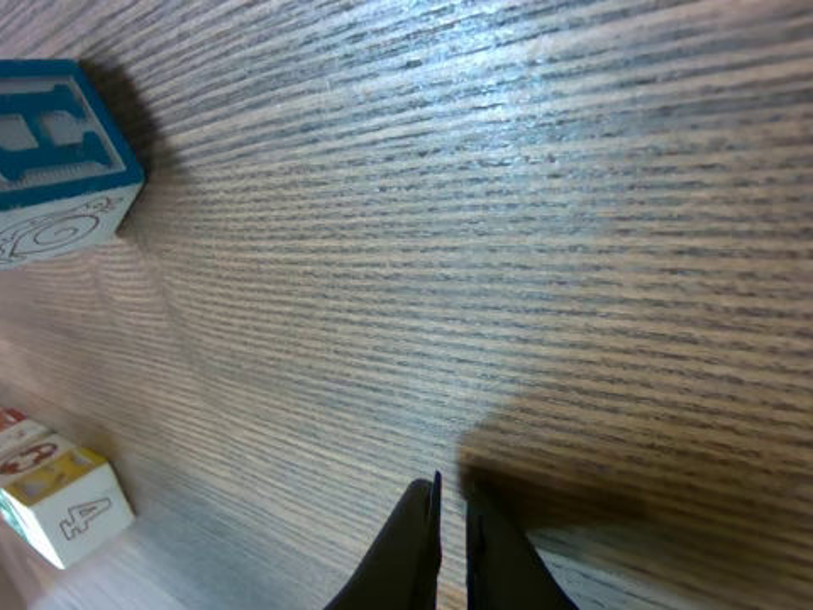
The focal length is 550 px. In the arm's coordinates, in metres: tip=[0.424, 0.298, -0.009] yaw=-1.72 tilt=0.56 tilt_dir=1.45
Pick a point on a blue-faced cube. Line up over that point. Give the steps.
Blue-faced cube: at (29, 170)
Going straight down, the gripper lands at: (467, 489)
Gap right in the picture ~ -0.085 m
Gap up in the picture ~ 0.051 m
Picture right, in the arm's axes = (cos(yaw), sin(yaw)) = (cos(-1.72), sin(-1.72)) = (-0.149, -0.989)
Picture up, in the arm's axes = (-sin(yaw), cos(yaw)) = (0.989, -0.149)
Move = gap right * picture right + gap up * picture up = -0.085 * (-0.149, -0.989) + 0.051 * (0.989, -0.149) = (0.063, 0.076) m
Target = tip + move = (0.424, 0.298) + (0.063, 0.076) = (0.487, 0.374) m
Distance to move = sqrt(0.063**2 + 0.076**2) = 0.099 m
Already lined up (within 0.02 m)? 0.099 >= 0.02, so no
